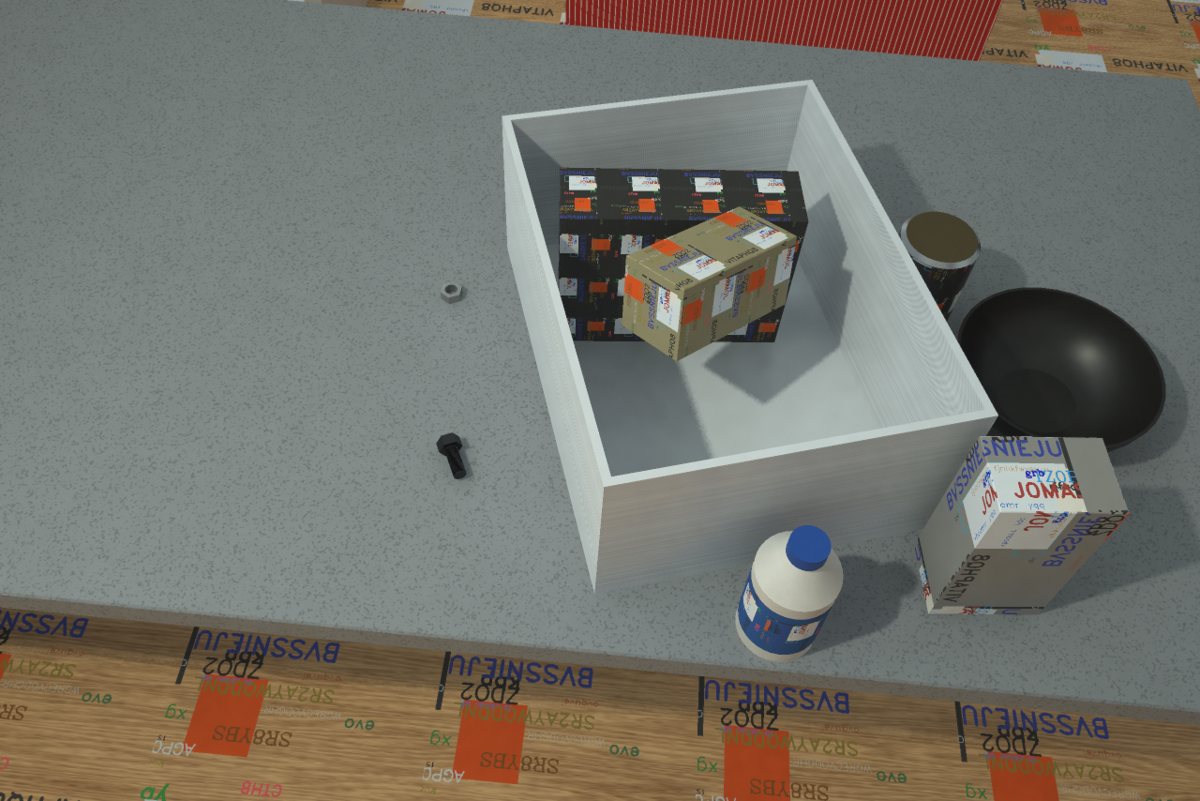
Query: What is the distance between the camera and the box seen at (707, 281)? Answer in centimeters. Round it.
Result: 80
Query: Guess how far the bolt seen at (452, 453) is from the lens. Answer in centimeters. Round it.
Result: 91
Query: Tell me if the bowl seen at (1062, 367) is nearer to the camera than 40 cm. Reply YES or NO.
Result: NO
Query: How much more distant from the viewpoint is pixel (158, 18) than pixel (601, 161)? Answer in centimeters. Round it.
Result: 28
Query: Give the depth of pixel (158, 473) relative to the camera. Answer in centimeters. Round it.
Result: 91
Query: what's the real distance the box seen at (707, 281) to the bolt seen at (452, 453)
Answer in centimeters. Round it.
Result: 28
